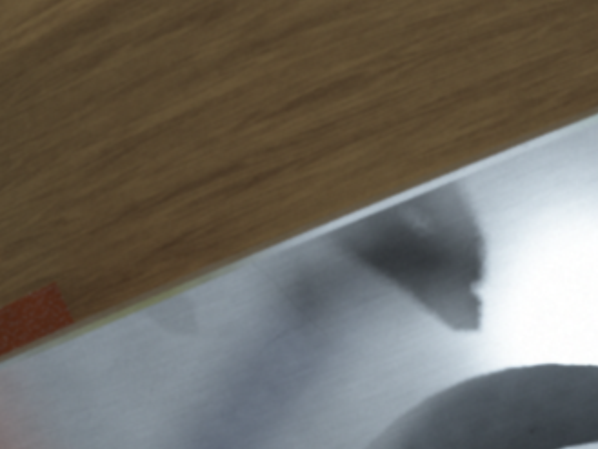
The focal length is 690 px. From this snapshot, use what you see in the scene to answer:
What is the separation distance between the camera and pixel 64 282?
114.0 cm

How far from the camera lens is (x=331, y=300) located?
196 mm

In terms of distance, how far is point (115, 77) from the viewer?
107.5 cm

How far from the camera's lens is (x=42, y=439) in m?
0.219

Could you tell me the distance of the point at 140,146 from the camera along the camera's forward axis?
108.4 cm
